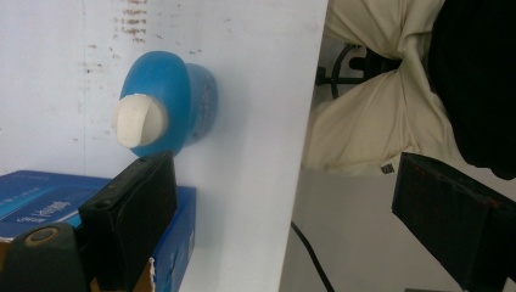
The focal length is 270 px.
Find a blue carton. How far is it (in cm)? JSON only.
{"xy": [41, 196], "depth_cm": 28.7}
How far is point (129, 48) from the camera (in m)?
0.327
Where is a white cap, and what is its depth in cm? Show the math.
Pixel: (140, 119)
Edge pixels: (113, 125), (165, 114)
Size in pixels = √((165 - 113)² + (125 - 114)²) = 53 px
Real size ≈ 3.1 cm
Distance from the camera = focal length · real size / size in pixels = 270 · 3.1 / 53 = 15.8 cm
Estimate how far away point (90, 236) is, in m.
0.060
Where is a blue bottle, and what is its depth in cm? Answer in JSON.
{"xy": [166, 112], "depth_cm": 17.5}
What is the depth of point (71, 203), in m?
0.277
